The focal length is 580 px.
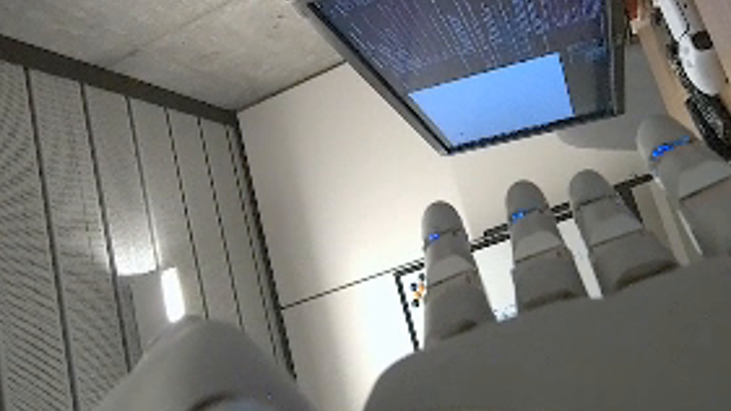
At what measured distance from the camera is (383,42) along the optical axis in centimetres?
77.0

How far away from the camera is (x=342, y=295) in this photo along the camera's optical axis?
8.011 ft

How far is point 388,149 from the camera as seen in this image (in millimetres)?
2435

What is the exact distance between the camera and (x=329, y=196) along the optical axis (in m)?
2.520

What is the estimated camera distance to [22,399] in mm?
1500

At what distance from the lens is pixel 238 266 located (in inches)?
94.58

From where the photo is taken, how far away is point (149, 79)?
7.184 ft

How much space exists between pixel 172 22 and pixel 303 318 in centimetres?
122.2

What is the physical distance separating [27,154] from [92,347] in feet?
1.746

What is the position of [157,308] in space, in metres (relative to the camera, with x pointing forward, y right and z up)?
(1.853, -0.634, -0.283)

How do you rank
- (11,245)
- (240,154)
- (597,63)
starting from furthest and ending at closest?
(240,154) > (11,245) > (597,63)

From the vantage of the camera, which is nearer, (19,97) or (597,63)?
(597,63)

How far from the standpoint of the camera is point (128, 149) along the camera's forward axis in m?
2.053

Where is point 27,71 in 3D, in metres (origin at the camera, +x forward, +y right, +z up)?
(1.761, -1.001, 0.374)

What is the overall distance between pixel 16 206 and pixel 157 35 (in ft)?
2.111

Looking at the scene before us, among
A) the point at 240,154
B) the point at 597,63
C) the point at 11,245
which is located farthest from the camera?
the point at 240,154

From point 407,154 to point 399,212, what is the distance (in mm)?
223

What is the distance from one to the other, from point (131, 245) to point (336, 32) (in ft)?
4.745

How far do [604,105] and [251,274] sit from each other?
1743mm

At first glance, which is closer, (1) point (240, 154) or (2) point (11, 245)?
(2) point (11, 245)

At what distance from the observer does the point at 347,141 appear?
8.238 feet

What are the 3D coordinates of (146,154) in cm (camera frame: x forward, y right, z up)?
(212.1, -77.8, 17.6)
